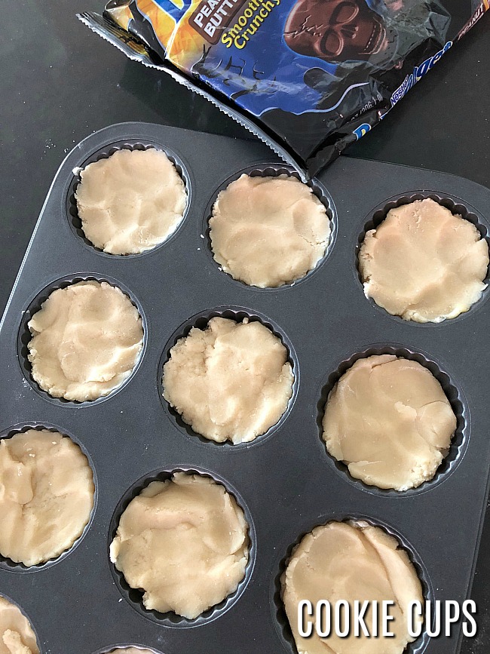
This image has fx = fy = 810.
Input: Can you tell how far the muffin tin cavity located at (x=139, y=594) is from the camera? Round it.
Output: 37 cm
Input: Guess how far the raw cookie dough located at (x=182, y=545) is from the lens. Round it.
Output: 36 cm
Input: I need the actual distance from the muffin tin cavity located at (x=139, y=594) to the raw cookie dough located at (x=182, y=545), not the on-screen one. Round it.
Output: 3 cm
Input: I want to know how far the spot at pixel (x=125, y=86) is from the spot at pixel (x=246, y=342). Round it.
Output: 16 cm
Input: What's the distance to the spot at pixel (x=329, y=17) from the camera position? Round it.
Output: 39 cm
